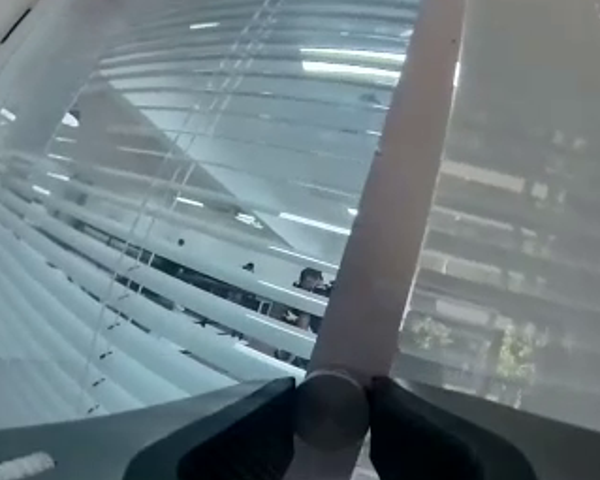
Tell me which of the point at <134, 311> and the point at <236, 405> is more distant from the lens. the point at <134, 311>
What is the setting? By a window or glass panel with blinds
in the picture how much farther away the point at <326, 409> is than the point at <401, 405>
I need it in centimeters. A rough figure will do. around 2 centimetres
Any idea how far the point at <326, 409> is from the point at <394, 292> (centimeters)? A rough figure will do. around 5 centimetres
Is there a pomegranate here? No, none is visible.
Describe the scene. A wrist or hand-held camera looks at window blinds with light slats and hanging cords, beside a pinkish-grey vertical post. Through the gaps there are bright strips of light and some dark, indistinct objects. Two dark gripper fingers reach in from the bottom, with a round grey object between them.
